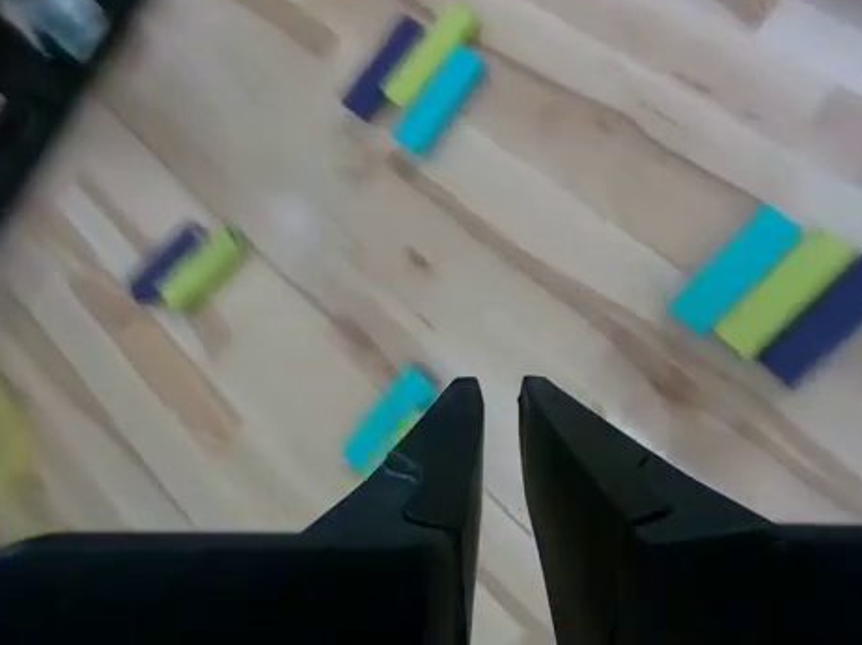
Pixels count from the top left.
deeper of the yellow-green block @ (x=823, y=254) and the dark purple block @ (x=364, y=97) ... The dark purple block.
the yellow-green block @ (x=823, y=254) longest visible dimension ... 8cm.
distance between the dark purple block @ (x=364, y=97) and the yellow-green block @ (x=823, y=254) ... 30cm.
